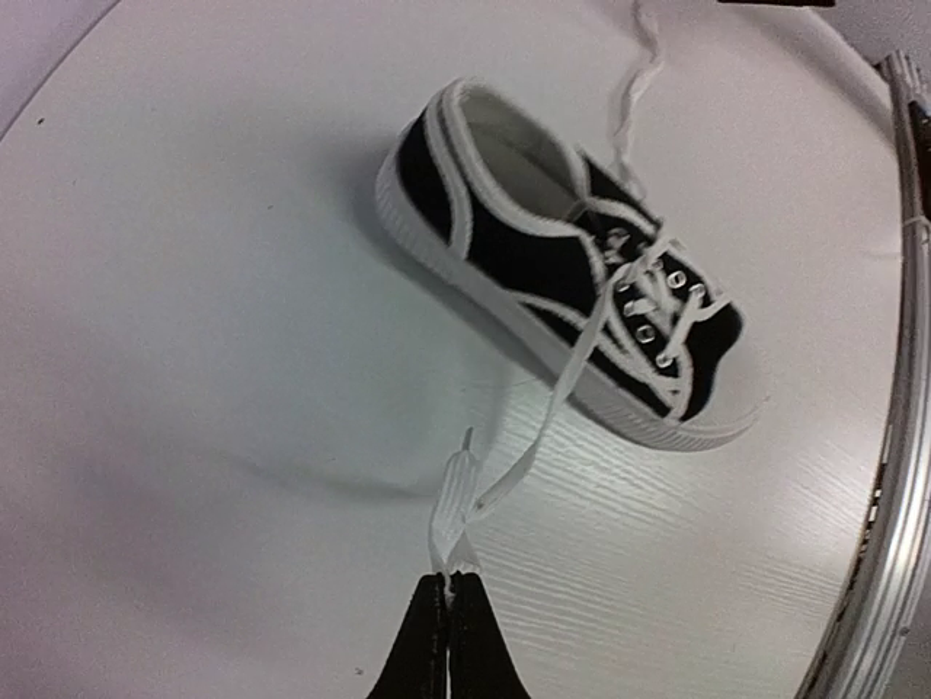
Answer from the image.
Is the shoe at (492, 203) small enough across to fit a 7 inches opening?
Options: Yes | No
Yes

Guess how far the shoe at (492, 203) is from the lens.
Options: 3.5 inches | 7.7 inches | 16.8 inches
7.7 inches

